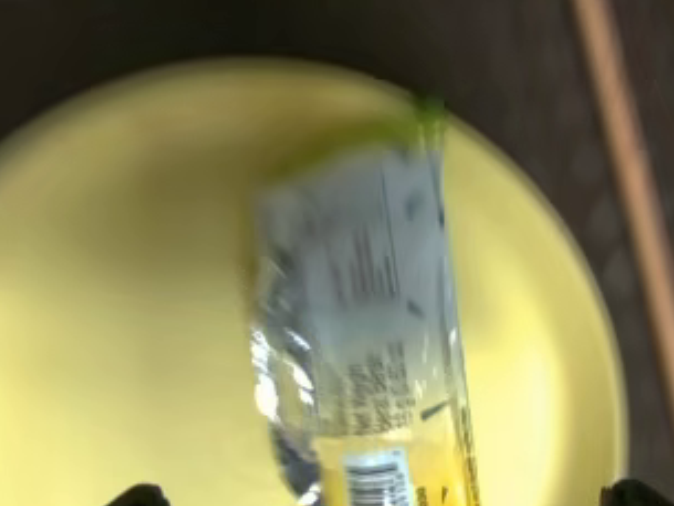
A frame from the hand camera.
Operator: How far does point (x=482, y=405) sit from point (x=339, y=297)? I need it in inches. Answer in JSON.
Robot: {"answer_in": 2.2}
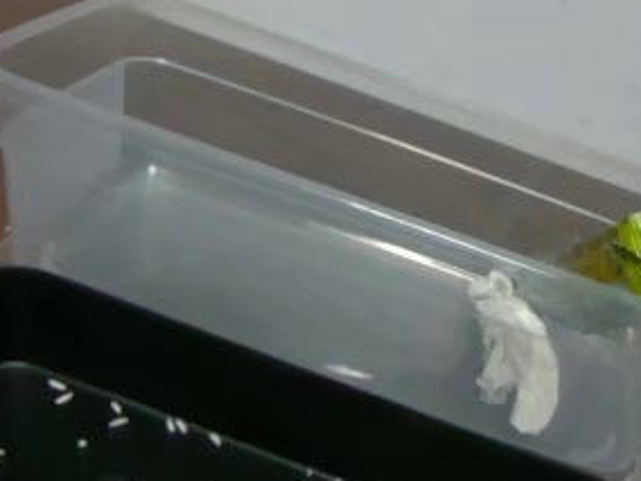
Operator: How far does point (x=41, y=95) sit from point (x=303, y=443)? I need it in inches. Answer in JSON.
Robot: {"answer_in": 6.2}
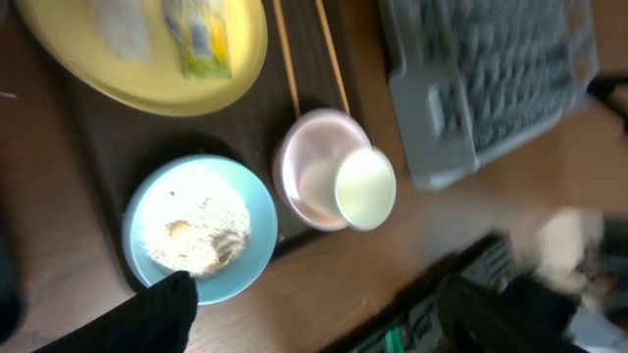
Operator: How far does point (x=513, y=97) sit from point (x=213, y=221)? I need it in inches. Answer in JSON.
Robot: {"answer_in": 22.0}
